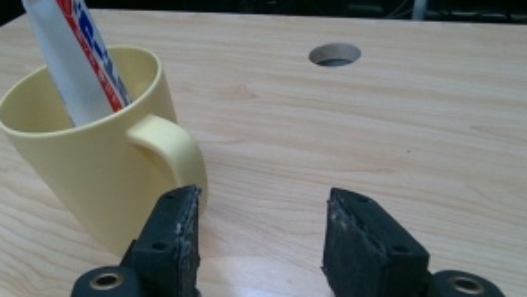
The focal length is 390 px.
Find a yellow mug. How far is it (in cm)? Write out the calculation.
Location: (109, 163)
Edge pixels: (45, 181), (172, 109)
Apparent span = sqrt((172 - 45)^2 + (181 - 109)^2) = 146 px
Actual span ≈ 7.4 cm
Distance = focal length * actual span / apparent span = 390 * 7.4 / 146 = 19.8 cm
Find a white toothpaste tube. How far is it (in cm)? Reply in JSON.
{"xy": [72, 47], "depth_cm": 15.6}
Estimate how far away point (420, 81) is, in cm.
32.5
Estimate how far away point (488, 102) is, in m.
0.292
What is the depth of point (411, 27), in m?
0.393
